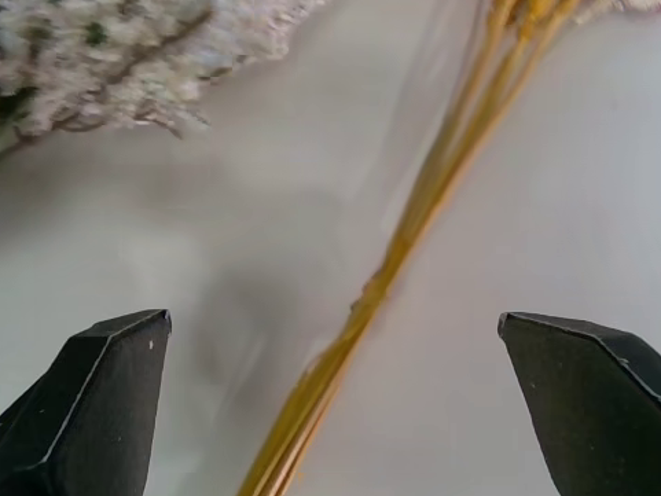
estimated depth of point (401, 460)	12.9 centimeters.
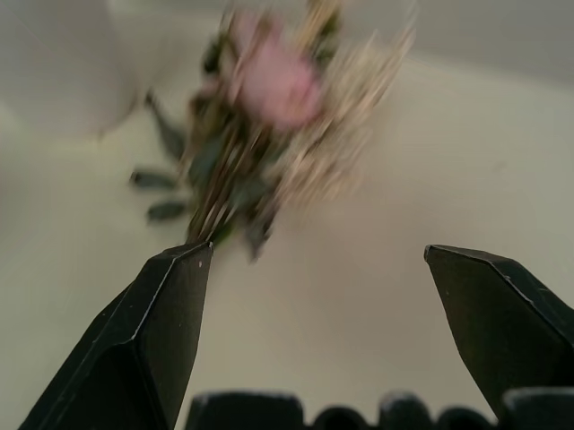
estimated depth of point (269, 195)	20.0 centimeters.
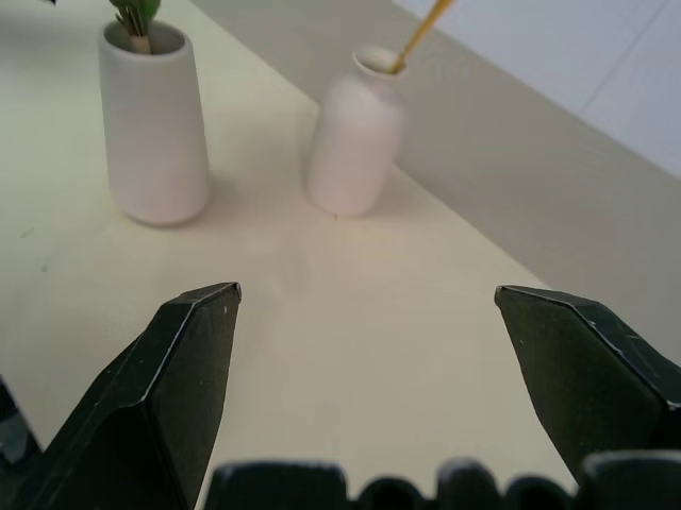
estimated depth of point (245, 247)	35.0 centimeters.
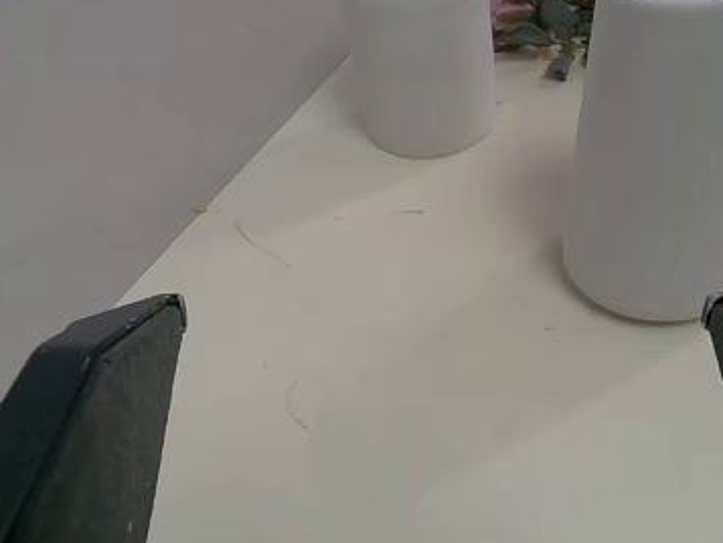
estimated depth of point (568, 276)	36.0 centimeters.
